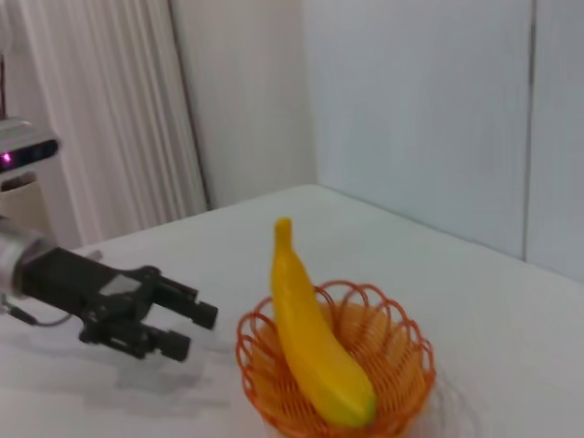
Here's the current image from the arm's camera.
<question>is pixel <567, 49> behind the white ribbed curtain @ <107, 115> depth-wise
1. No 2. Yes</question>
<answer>1</answer>
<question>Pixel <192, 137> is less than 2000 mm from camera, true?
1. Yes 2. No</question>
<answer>1</answer>
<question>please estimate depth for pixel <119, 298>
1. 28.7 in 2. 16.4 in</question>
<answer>2</answer>
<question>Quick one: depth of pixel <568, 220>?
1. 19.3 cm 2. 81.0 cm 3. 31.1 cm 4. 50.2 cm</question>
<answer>4</answer>
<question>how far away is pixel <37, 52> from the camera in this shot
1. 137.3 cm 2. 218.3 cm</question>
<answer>1</answer>
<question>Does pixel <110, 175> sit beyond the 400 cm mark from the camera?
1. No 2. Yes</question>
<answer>1</answer>
